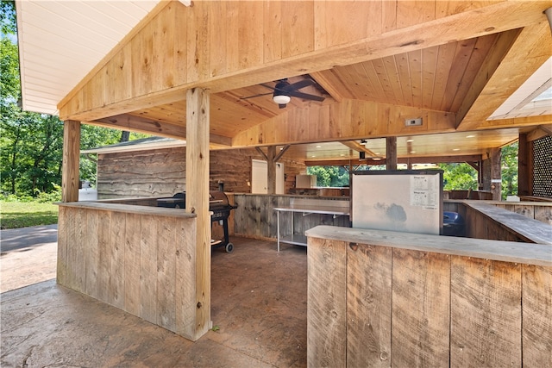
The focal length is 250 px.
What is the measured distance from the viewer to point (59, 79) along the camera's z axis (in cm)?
299

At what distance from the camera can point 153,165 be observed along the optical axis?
736 cm

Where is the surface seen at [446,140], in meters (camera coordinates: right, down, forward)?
(4.05, -1.03, 5.88)

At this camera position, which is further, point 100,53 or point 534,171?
point 534,171

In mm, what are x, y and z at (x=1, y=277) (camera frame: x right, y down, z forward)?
(-3892, 1320, 3502)

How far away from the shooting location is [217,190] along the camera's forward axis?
21.3 ft

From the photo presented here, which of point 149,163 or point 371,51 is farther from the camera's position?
point 149,163

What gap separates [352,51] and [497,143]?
7174 millimetres

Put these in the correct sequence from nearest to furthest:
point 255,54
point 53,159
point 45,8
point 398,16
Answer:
point 398,16, point 255,54, point 45,8, point 53,159

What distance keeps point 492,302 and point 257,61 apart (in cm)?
190

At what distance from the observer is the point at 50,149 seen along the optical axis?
13477 mm

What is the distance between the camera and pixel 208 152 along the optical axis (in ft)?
7.38

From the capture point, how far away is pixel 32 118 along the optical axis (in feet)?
42.2

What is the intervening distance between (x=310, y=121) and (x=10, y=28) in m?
15.9

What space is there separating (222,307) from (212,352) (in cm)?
68

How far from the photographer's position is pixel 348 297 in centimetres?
138

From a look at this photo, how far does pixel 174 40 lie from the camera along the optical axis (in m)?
2.26

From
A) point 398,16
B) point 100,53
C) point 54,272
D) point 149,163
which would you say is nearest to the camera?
point 398,16

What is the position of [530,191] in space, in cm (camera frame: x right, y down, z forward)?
(484, 15, 471)

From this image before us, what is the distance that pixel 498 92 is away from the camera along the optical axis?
2.14 meters

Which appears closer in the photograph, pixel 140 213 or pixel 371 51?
pixel 371 51

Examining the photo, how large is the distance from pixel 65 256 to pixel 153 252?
5.93ft

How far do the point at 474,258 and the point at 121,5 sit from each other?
3.26 metres
